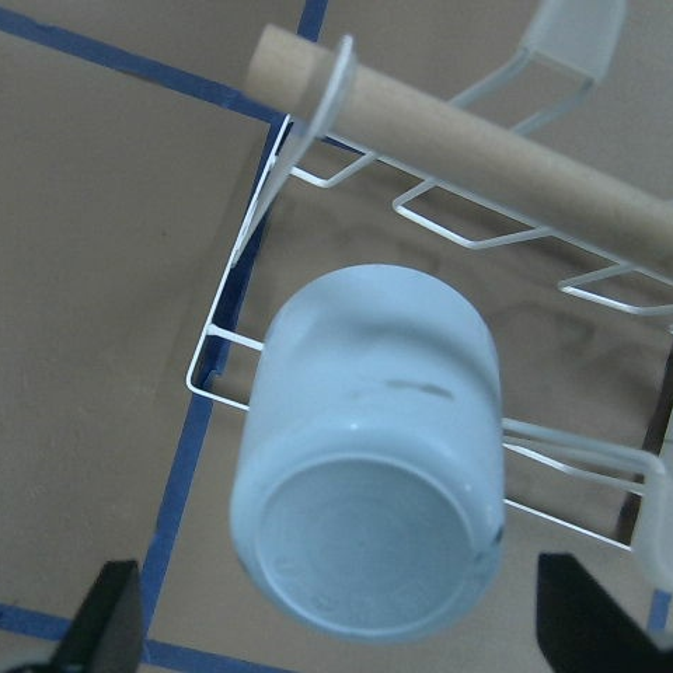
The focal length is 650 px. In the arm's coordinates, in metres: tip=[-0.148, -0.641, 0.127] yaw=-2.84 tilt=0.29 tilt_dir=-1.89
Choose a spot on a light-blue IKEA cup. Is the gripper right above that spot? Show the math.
Light-blue IKEA cup: pixel (375, 464)
Spot straight below the gripper: (334, 571)
Gap right in the picture ≈ -0.001 m
Gap up in the picture ≈ 0.028 m
Picture right, in the arm's axes = (cos(yaw), sin(yaw)) = (cos(-2.84), sin(-2.84)) = (-0.955, -0.297)
Picture up, in the arm's axes = (-sin(yaw), cos(yaw)) = (0.297, -0.955)
Move = gap right × picture right + gap up × picture up = -0.001 × (-0.955, -0.297) + 0.028 × (0.297, -0.955) = (0.009, -0.026) m
New position = tip + move = (-0.148, -0.641) + (0.009, -0.026) = (-0.139, -0.667) m
Distance to move = √(0.009² + (-0.026)²) = 0.028 m
Lined up (within 0.02 m)? 0.028 ≥ 0.02, so no
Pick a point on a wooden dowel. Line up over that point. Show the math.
Wooden dowel: pixel (509, 140)
Spot straight below the gripper: (334, 571)
Gap right in the picture ≈ 0.022 m
Gap up in the picture ≈ 0.087 m
Picture right, in the arm's axes = (cos(yaw), sin(yaw)) = (cos(-2.84), sin(-2.84)) = (-0.955, -0.297)
Picture up, in the arm's axes = (-sin(yaw), cos(yaw)) = (0.297, -0.955)
Move = gap right × picture right + gap up × picture up = 0.022 × (-0.955, -0.297) + 0.087 × (0.297, -0.955) = (0.005, -0.090) m
New position = tip + move = (-0.148, -0.641) + (0.005, -0.090) = (-0.143, -0.731) m
Distance to move = √(0.005² + (-0.090)²) = 0.090 m
Lined up to begin with (within 0.02 m)? 0.090 ≥ 0.02, so no
